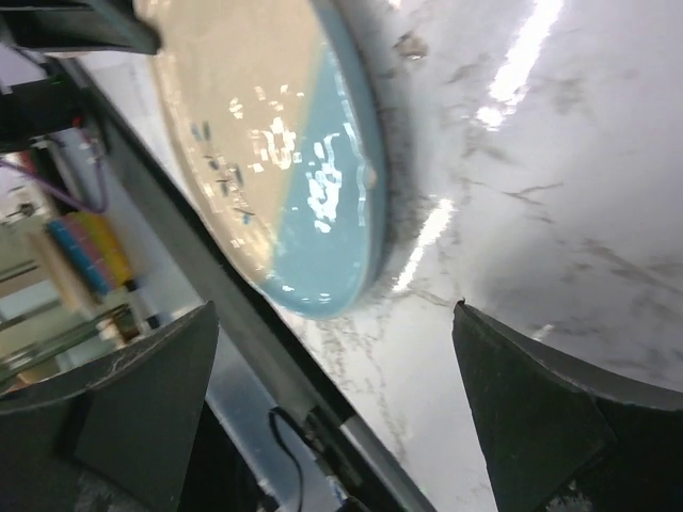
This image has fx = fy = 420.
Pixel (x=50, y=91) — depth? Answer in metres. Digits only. 0.508
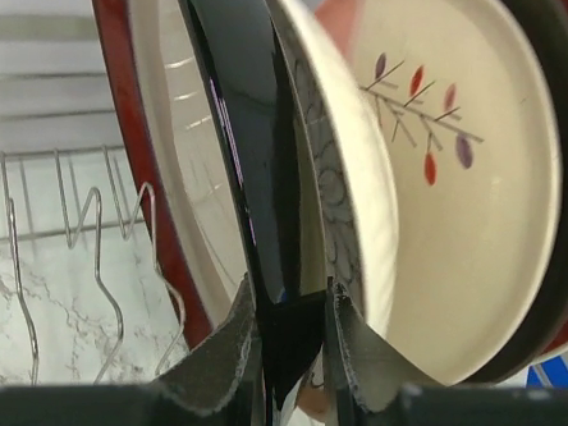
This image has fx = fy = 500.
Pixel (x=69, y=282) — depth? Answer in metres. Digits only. 0.310
